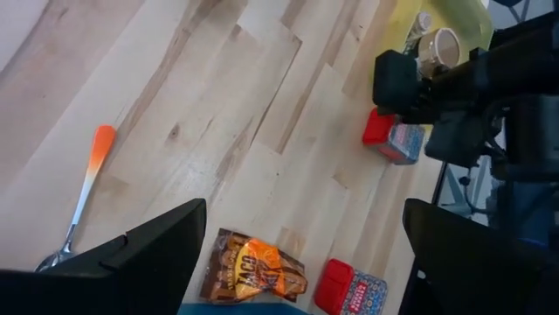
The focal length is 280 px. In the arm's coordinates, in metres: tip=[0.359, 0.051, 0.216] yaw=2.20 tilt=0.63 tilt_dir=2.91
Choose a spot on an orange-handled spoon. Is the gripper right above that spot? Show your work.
Orange-handled spoon: pixel (106, 134)
Going straight down, the gripper lands at: (189, 186)
Offset right in the picture ≈ -0.080 m
Offset up in the picture ≈ 0.051 m
Picture right, in the arm's axes = (cos(yaw), sin(yaw)) = (cos(2.20), sin(2.20)) = (-0.589, 0.808)
Picture up, in the arm's axes = (-sin(yaw), cos(yaw)) = (-0.808, -0.589)
Move = offset right × picture right + offset up × picture up = -0.080 × (-0.589, 0.808) + 0.051 × (-0.808, -0.589) = (0.006, -0.095) m
Goal = tip + move = (0.359, 0.051) + (0.006, -0.095) = (0.365, -0.044) m
Distance to move = √(0.006² + (-0.095)²) = 0.095 m
Lined up (within 0.02 m)? 0.095 ≥ 0.02, so no
